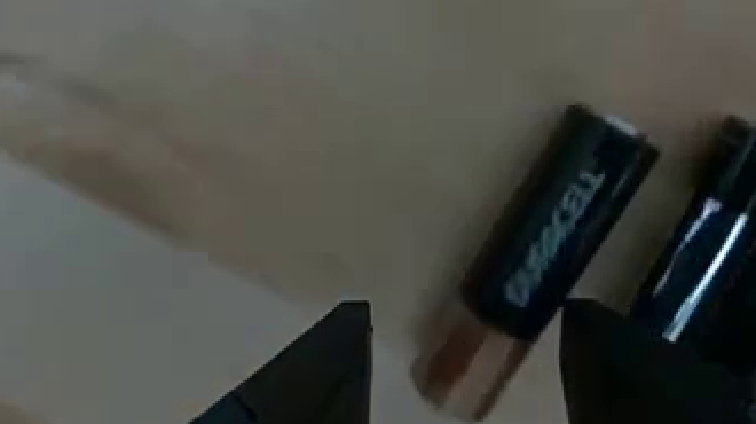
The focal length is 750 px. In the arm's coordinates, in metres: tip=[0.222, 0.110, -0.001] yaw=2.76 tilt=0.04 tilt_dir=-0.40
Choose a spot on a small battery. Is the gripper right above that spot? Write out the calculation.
Small battery: pixel (571, 198)
Where the gripper would land: (469, 309)
Gap right in the image ≈ 0.014 m
Gap up in the image ≈ 0.018 m
Image right, in the arm's axes = (cos(yaw), sin(yaw)) = (cos(2.76), sin(2.76)) = (-0.928, 0.372)
Image up, in the arm's axes = (-sin(yaw), cos(yaw)) = (-0.372, -0.928)
Move = gap right × image right + gap up × image up = 0.014 × (-0.928, 0.372) + 0.018 × (-0.372, -0.928) = (-0.020, -0.011) m
Goal = tip + move = (0.222, 0.110) + (-0.020, -0.011) = (0.202, 0.099) m
Distance to move = √((-0.020)² + (-0.011)²) = 0.023 m
Lined up (within 0.02 m)? 0.023 ≥ 0.02, so no
